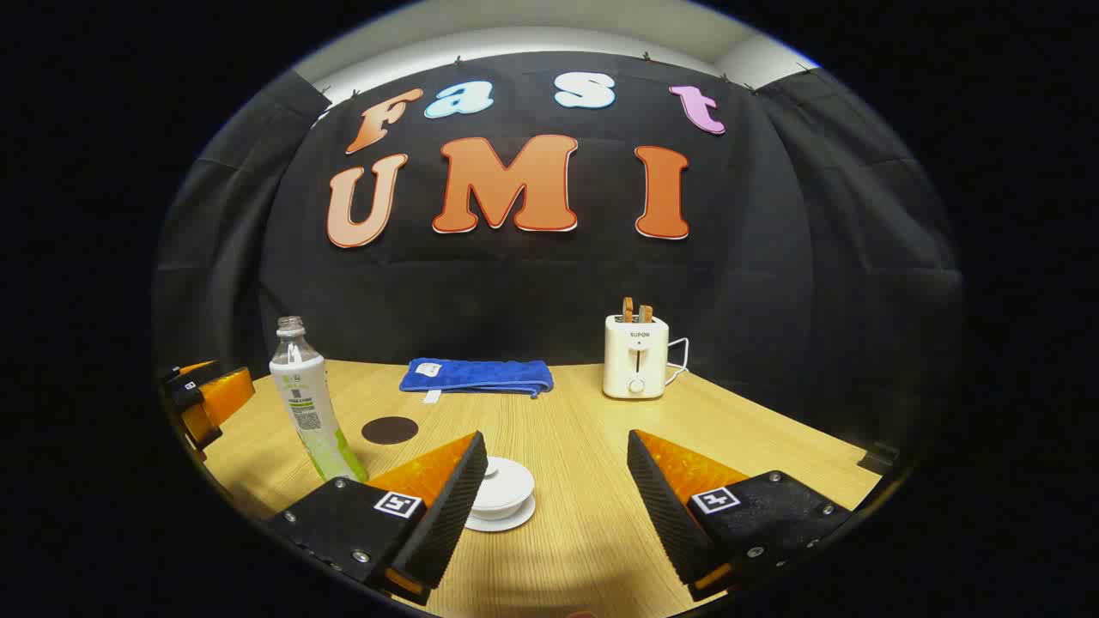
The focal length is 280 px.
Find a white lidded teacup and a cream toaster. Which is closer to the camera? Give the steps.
White lidded teacup: at (500, 489), depth ≈ 17.0 cm
Cream toaster: at (636, 355), depth ≈ 47.9 cm
Compare the depths: 17.0 < 47.9
Closer: white lidded teacup
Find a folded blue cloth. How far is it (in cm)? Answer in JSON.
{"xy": [477, 376], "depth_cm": 55.5}
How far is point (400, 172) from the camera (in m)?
0.566
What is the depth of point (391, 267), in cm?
62.2
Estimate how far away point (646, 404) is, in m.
0.465
